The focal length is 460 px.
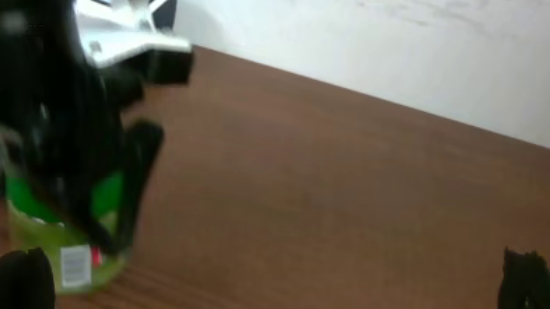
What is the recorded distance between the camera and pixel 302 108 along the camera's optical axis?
1.793ft

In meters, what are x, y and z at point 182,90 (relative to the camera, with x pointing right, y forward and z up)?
(-0.106, 0.513, 0.074)

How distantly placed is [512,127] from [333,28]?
276 mm

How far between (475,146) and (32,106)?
1.716 ft

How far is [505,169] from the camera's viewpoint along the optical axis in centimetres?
54.1

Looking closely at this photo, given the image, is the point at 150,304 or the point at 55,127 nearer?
the point at 55,127

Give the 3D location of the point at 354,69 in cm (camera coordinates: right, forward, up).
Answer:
(10.8, 61.0, 11.6)

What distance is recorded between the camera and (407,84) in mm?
607

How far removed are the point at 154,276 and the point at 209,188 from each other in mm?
102

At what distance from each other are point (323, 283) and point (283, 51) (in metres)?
0.366

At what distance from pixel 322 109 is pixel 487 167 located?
0.665ft

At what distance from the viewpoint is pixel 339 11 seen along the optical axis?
0.571 meters

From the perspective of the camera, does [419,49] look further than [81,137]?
Yes

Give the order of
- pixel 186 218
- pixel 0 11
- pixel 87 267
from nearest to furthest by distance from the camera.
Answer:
pixel 0 11, pixel 87 267, pixel 186 218

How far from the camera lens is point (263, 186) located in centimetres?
40.6

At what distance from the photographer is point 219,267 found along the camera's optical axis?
1.049ft

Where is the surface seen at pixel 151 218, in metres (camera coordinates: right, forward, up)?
(-0.092, 0.341, -0.048)

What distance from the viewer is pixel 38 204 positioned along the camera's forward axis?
22.5cm

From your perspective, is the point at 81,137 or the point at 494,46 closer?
the point at 81,137

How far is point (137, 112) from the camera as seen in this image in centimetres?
45.5

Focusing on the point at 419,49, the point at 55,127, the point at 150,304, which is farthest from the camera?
the point at 419,49

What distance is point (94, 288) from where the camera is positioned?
27.9cm

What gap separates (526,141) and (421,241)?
12.75 inches
